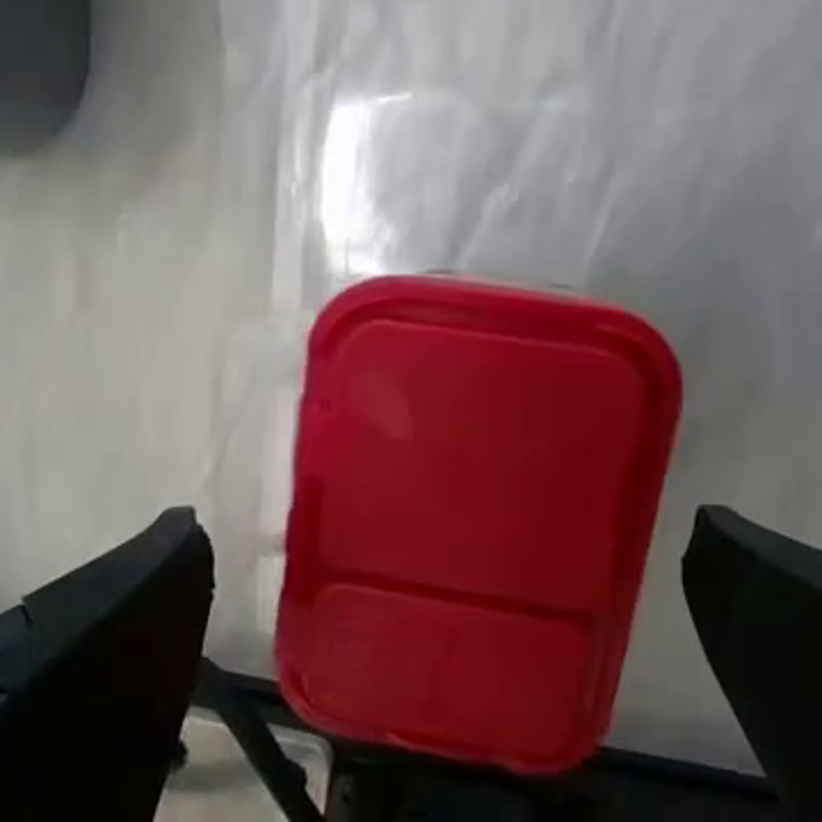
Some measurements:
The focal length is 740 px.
To point right at the red plastic-lidded box at x=492, y=400, I need to shift 0.005 meters to the right and 0.024 meters up.
